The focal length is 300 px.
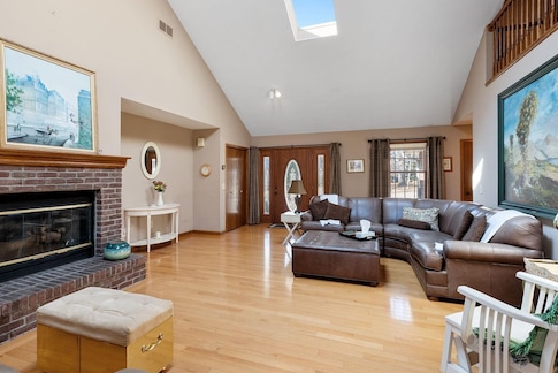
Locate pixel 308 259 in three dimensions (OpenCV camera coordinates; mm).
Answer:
(337, 869, 3625)

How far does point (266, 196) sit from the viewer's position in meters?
7.80

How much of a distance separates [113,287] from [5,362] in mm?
1113

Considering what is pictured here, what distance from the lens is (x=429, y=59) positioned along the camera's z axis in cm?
507

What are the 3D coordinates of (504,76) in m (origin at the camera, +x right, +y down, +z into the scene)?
(2.82, -1.40, 3.95)

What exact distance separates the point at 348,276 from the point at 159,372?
2292 millimetres

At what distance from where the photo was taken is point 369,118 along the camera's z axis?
6631 mm

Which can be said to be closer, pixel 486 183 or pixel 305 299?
pixel 305 299

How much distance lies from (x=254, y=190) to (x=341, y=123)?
267cm

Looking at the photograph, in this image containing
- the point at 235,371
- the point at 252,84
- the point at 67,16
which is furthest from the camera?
the point at 252,84

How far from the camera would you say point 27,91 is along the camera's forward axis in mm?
2509

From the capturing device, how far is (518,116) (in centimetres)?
354

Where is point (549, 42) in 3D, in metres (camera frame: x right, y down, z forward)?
(2.50, -1.36, 2.94)

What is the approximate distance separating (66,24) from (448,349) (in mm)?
4290

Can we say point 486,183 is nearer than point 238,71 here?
Yes

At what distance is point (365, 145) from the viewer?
7.11 meters

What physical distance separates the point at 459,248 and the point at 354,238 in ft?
4.20

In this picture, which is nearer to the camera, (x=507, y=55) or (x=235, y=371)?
(x=235, y=371)

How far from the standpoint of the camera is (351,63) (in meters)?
5.23

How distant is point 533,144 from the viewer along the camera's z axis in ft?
10.6

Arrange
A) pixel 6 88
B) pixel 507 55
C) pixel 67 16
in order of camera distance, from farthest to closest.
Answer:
1. pixel 507 55
2. pixel 67 16
3. pixel 6 88

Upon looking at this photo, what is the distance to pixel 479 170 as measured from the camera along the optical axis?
15.9 feet

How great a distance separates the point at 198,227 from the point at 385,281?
406 cm
